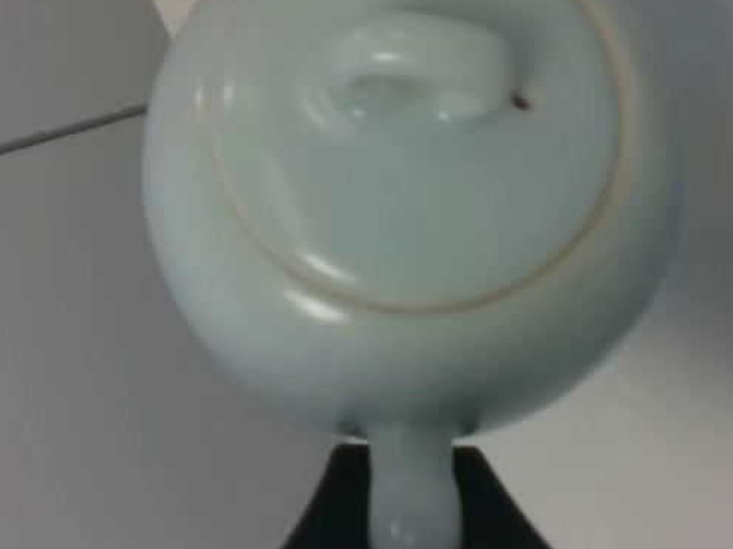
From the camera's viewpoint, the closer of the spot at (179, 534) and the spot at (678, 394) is the spot at (678, 394).
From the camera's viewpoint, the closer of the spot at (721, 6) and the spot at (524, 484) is the spot at (721, 6).
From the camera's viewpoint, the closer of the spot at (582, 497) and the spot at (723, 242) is the spot at (723, 242).
